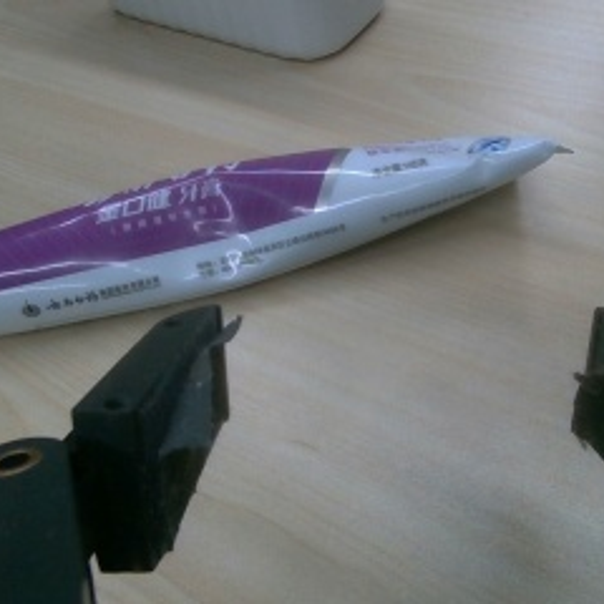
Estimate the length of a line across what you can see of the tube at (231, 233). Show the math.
True span ≈ 3.6 cm
Endpoints: (212, 168), (246, 284)
Span in the image = √((246 - 212)² + (284 - 168)²) = 121 px
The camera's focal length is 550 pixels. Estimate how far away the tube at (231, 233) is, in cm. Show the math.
Distance from the camera = focal length · true span / span in the image = 550 · 3.6 / 121 = 16.4 cm
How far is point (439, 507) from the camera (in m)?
0.13
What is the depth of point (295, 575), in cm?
12.7
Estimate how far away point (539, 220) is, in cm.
18.3
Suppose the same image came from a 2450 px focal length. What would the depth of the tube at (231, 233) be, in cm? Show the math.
Distance from the camera = focal length · true span / span in the image = 2450 · 3.6 / 121 = 72.9 cm
